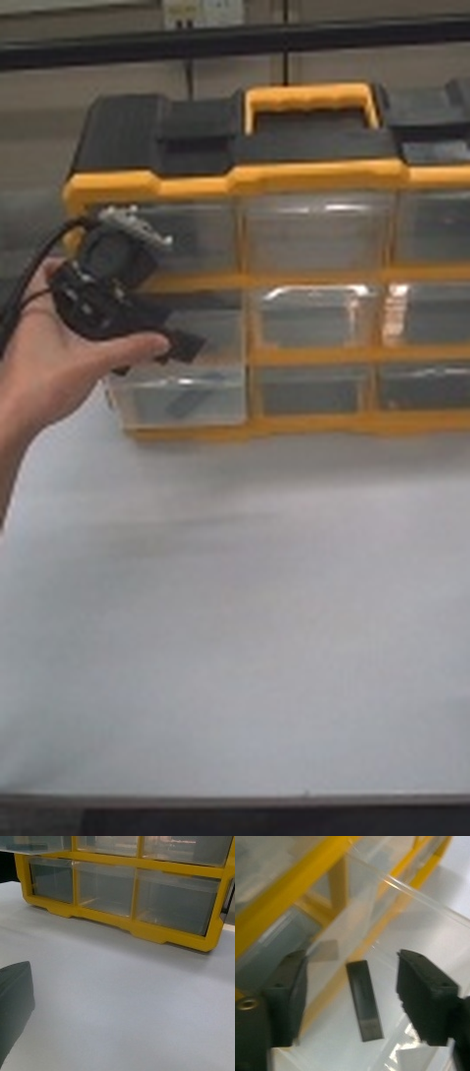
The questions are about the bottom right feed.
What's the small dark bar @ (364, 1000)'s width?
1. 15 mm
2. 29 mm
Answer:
1. 15 mm
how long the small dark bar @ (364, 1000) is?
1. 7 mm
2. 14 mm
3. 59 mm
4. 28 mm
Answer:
3. 59 mm
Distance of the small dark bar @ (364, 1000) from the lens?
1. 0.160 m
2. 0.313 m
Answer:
1. 0.160 m
